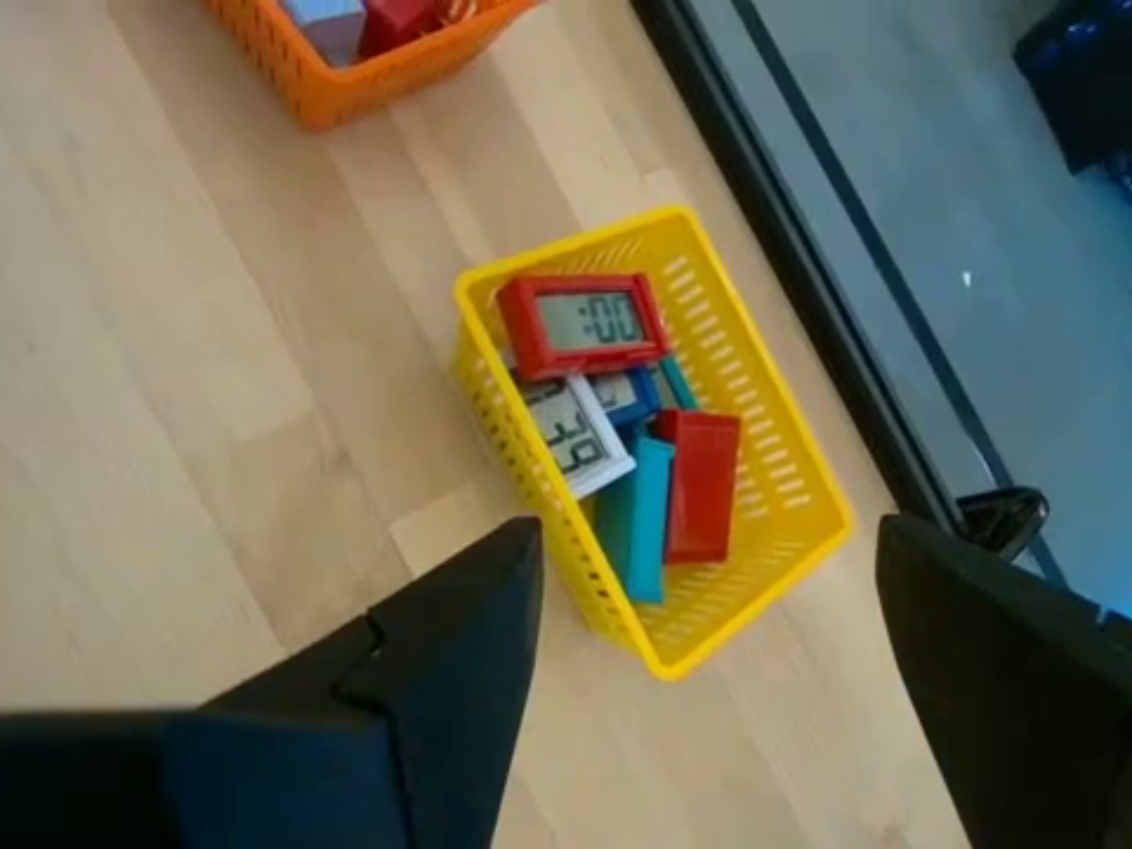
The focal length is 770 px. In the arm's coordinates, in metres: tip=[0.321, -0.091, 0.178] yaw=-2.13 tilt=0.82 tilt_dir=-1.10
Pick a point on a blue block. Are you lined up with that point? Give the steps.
Blue block: at (633, 498)
Going straight down, the gripper lands at: (410, 624)
Error right in the image ≈ 0.071 m
Error up in the image ≈ 0.047 m
Image right, in the arm's axes = (cos(yaw), sin(yaw)) = (cos(-2.13), sin(-2.13)) = (-0.531, -0.848)
Image up, in the arm's axes = (-sin(yaw), cos(yaw)) = (0.848, -0.531)
Move = error right × image right + error up × image up = 0.071 × (-0.531, -0.848) + 0.047 × (0.848, -0.531) = (0.002, -0.085) m
New position = tip + move = (0.321, -0.091) + (0.002, -0.085) = (0.323, -0.176) m
Distance to move = √(0.002² + (-0.085)²) = 0.085 m
Lined up (within 0.02 m)? 0.085 ≥ 0.02, so no
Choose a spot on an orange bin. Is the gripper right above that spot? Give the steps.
Orange bin: at (328, 93)
Going straight down, the gripper lands at: (410, 624)
Error right in the image ≈ -0.056 m
Error up in the image ≈ 0.172 m
Image right, in the arm's axes = (cos(yaw), sin(yaw)) = (cos(-2.13), sin(-2.13)) = (-0.531, -0.848)
Image up, in the arm's axes = (-sin(yaw), cos(yaw)) = (0.848, -0.531)
Move = error right × image right + error up × image up = -0.056 × (-0.531, -0.848) + 0.172 × (0.848, -0.531) = (0.176, -0.044) m
New position = tip + move = (0.321, -0.091) + (0.176, -0.044) = (0.497, -0.135) m
Distance to move = √(0.176² + (-0.044)²) = 0.181 m
Lined up (within 0.02 m)? 0.181 ≥ 0.02, so no
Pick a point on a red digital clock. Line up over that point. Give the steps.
Red digital clock: at (586, 328)
Going straight down, the gripper lands at: (410, 624)
Error right in the image ≈ 0.041 m
Error up in the image ≈ 0.104 m
Image right, in the arm's axes = (cos(yaw), sin(yaw)) = (cos(-2.13), sin(-2.13)) = (-0.531, -0.848)
Image up, in the arm's axes = (-sin(yaw), cos(yaw)) = (0.848, -0.531)
Move = error right × image right + error up × image up = 0.041 × (-0.531, -0.848) + 0.104 × (0.848, -0.531) = (0.066, -0.090) m
New position = tip + move = (0.321, -0.091) + (0.066, -0.090) = (0.387, -0.181) m
Distance to move = √(0.066² + (-0.090)²) = 0.112 m
Lined up before moving (within 0.02 m)? 0.112 ≥ 0.02, so no
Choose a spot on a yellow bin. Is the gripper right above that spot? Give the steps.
Yellow bin: at (795, 520)
Going straight down, the gripper lands at: (410, 624)
Error right in the image ≈ 0.149 m
Error up in the image ≈ 0.046 m
Image right, in the arm's axes = (cos(yaw), sin(yaw)) = (cos(-2.13), sin(-2.13)) = (-0.531, -0.848)
Image up, in the arm's axes = (-sin(yaw), cos(yaw)) = (0.848, -0.531)
Move = error right × image right + error up × image up = 0.149 × (-0.531, -0.848) + 0.046 × (0.848, -0.531) = (-0.040, -0.151) m
New position = tip + move = (0.321, -0.091) + (-0.040, -0.151) = (0.281, -0.242) m
Distance to move = √((-0.040)² + (-0.151)²) = 0.156 m
Lined up (within 0.02 m)? 0.156 ≥ 0.02, so no
